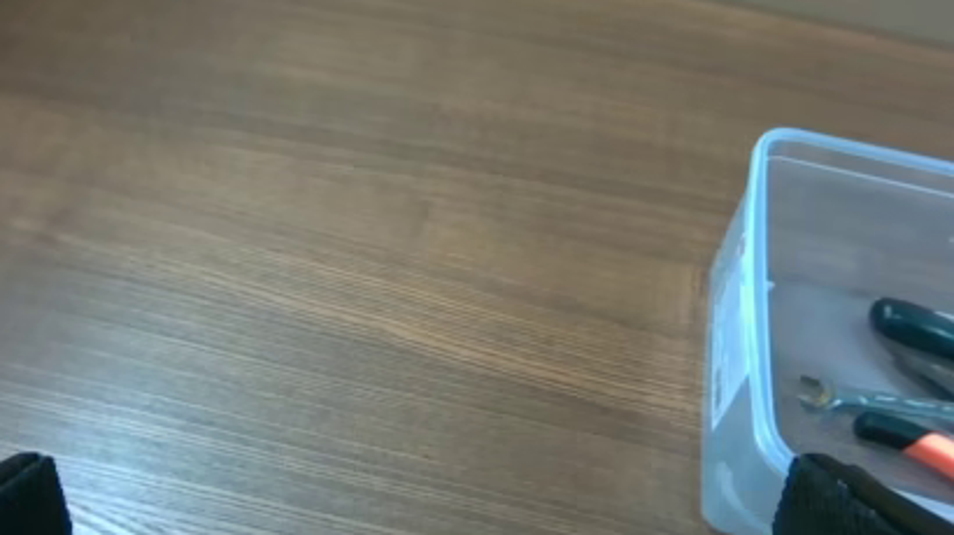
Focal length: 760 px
**Question:** Is the container seen at [871, 222] on the left or right of the gripper as seen in the photo?
**Answer:** right

